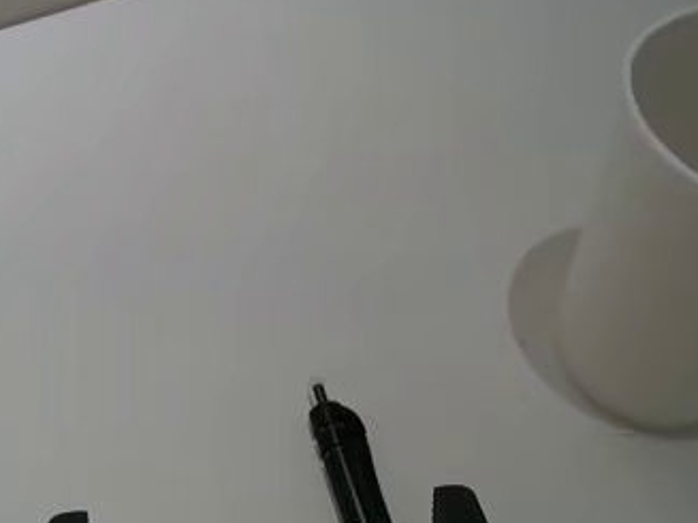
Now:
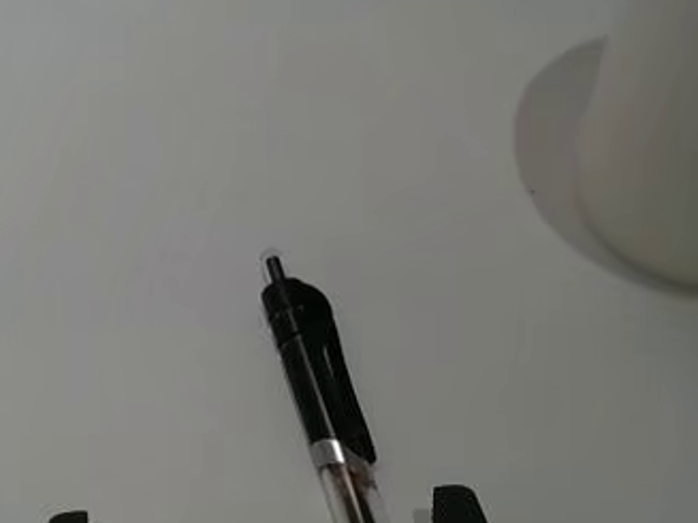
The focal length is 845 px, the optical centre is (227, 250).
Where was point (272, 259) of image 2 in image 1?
[317, 386]
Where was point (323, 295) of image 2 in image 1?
[358, 418]
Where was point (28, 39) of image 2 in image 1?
[116, 197]
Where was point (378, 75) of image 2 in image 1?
[400, 245]
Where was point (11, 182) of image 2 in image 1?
[102, 313]
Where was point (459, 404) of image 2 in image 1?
hidden
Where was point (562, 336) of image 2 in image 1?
[547, 462]
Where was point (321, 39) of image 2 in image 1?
[354, 213]
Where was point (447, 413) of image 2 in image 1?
hidden
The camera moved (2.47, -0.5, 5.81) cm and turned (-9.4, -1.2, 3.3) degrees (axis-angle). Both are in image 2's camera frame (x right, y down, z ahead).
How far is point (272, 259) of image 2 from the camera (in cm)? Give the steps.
In image 1: (317, 386)
Lens distortion: small
Corrected for the turn = (317, 386) rotated by (9.4, 1.2, -3.3) degrees = (337, 241)
Disparity in x = 337 - 272 = 65 px
Pixels from centre = 337 - 227 = 110 px
Depth = (focal length · move right - pixels from centre · move ahead) / disparity = (845 · 2.47 - 110 · 5.81) / 65 = (2087.15 - 639.1) / 65 = 1448.05 / 65 = 22.3 cm
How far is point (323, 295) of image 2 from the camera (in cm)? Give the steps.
In image 1: (358, 418)
Lens distortion: small
Corrected for the turn = (358, 418) rotated by (9.4, 1.2, -3.3) degrees = (379, 269)
Disparity in x = 379 - 323 = 56 px
Pixels from centre = 379 - 227 = 152 px
Depth = (focal length · move right - pixels from centre · move ahead) / disparity = (845 · 2.47 - 152 · 5.81) / 56 = (2087.15 - 883.12) / 56 = 1204.03 / 56 = 21.5 cm
